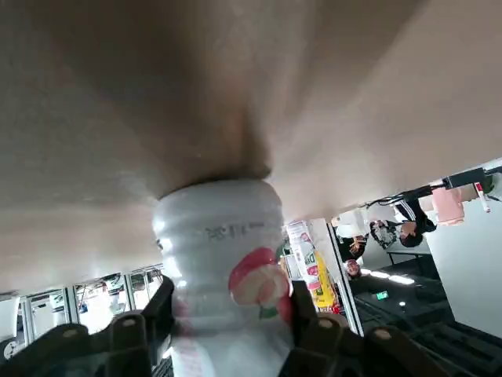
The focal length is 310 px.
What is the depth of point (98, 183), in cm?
9.6
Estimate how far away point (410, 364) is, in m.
0.08
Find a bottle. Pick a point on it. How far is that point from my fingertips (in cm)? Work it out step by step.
Where the fingertips would meet: pixel (236, 291), depth ≈ 15.6 cm
Bottle: pixel (223, 259), depth ≈ 11.6 cm
Forward = object depth - fingertip depth = 11.6 - 15.6 = -4.0 cm
Right of the fingertips ≈ -0.3 cm
Down from the fingertips ≈ -2.5 cm
Distance = sqrt(forward^2 + right^2 + down^2) = sqrt((-4.0)^2 + (-0.3)^2 + (-2.5)^2) = 4.7 cm
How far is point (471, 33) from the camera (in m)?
0.06
